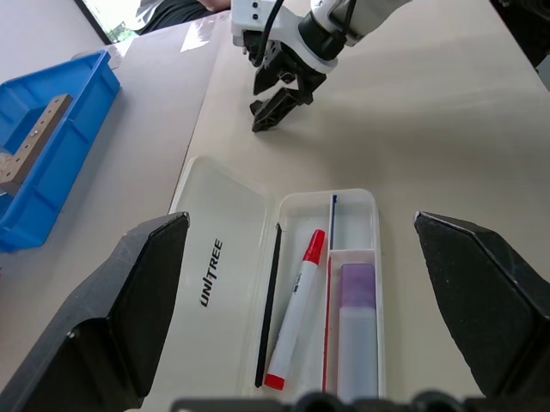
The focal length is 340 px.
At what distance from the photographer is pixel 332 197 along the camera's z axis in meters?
0.30

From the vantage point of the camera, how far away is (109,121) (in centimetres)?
55.2

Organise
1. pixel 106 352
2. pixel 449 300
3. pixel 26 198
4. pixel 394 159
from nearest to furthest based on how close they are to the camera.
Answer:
pixel 106 352 < pixel 449 300 < pixel 394 159 < pixel 26 198

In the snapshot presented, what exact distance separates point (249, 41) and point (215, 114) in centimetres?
15.6

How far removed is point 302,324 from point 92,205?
0.32 metres

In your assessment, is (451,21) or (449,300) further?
(451,21)

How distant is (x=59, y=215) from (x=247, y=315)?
0.33m

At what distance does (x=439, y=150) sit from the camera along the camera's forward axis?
1.034 ft

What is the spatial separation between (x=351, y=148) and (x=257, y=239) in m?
0.14

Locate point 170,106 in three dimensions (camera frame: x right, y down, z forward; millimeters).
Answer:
(-158, -157, 521)

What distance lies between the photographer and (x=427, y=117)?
0.34m

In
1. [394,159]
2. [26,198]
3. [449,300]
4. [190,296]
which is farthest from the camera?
[26,198]

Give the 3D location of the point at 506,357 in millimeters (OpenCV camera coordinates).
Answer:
(46, 30, 66)

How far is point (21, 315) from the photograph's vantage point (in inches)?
14.13

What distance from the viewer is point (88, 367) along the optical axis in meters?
0.06

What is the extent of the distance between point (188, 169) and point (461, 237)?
23.1 cm

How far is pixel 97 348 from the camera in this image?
6.2 cm

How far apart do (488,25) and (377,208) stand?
0.973 ft

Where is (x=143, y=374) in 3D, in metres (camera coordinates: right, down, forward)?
(-0.027, 0.035, 0.071)

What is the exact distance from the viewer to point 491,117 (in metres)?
0.32

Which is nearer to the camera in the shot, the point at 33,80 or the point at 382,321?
the point at 382,321

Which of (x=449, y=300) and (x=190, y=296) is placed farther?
(x=190, y=296)

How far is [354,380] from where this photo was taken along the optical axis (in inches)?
8.71
